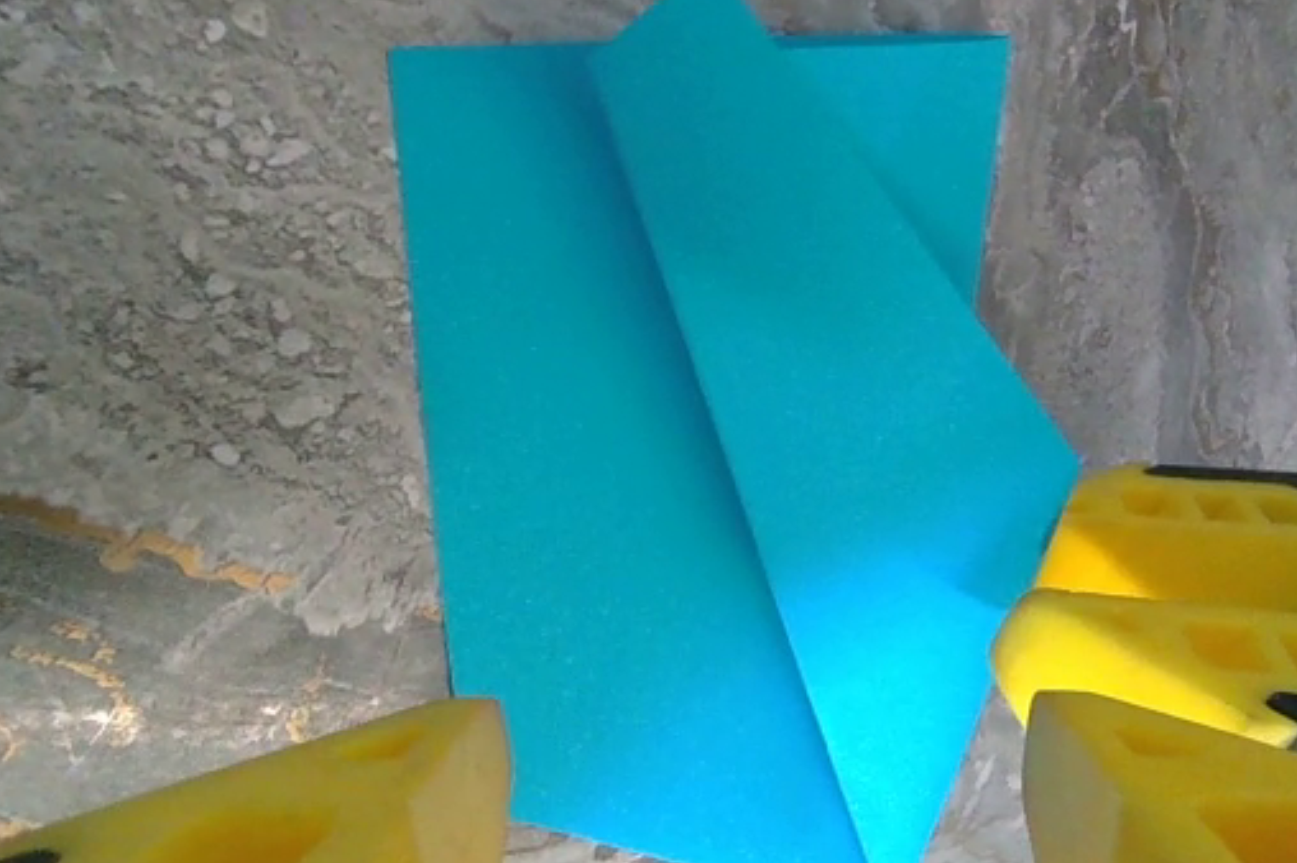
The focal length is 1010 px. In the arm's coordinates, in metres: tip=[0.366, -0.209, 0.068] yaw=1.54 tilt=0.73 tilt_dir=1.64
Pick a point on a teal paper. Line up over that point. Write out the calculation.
Teal paper: pixel (619, 614)
Spot straight below the gripper: (496, 537)
Offset right in the image ≈ 0.018 m
Offset up in the image ≈ -0.019 m
Image right, in the arm's axes = (cos(yaw), sin(yaw)) = (cos(1.54), sin(1.54)) = (0.031, 1.000)
Image up, in the arm's axes = (-sin(yaw), cos(yaw)) = (-1.000, 0.031)
Move = offset right × image right + offset up × image up = 0.018 × (0.031, 1.000) + (-0.019) × (-1.000, 0.031) = (0.020, 0.017) m
New position = tip + move = (0.366, -0.209) + (0.020, 0.017) = (0.386, -0.192) m
Length of the move = √(0.020² + 0.017²) = 0.026 m
Lined up before moving (within 0.02 m)? 0.026 ≥ 0.02, so no
